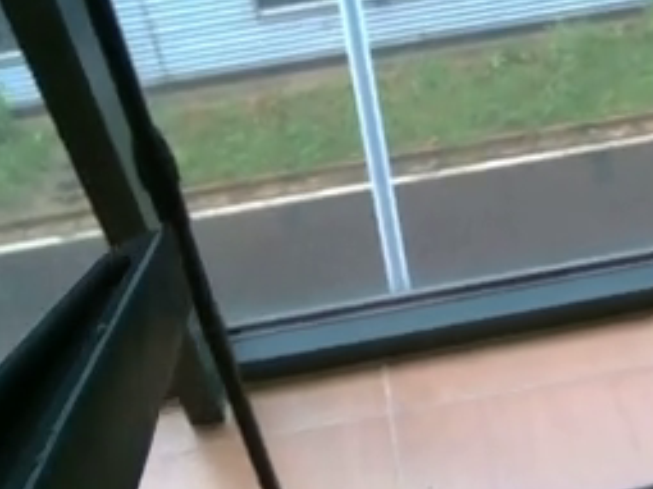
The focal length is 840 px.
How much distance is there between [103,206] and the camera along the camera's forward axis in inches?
48.34

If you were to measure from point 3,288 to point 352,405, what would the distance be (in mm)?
650

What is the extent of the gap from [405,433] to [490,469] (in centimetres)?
16.3

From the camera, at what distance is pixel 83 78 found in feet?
3.59

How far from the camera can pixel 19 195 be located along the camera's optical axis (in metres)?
1.44

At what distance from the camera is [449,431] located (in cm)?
141.0

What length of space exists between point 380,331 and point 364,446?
0.23 meters

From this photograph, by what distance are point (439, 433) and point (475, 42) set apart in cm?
65.0

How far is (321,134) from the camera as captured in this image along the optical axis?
1.40m

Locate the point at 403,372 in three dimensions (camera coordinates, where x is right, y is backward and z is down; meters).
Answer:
(0.146, -1.535, 0.236)

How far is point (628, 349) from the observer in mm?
1480

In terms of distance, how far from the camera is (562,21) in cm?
129.6

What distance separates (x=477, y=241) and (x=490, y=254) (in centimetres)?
4.3

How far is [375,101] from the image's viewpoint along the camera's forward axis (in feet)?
4.49

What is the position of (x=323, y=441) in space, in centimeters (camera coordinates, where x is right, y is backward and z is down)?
(0.0, -144.6, 34.1)

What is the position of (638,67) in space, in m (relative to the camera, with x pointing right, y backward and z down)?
(0.518, -1.345, -0.294)

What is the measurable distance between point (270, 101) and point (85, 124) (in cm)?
32.5

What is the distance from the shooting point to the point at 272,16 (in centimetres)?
127.2
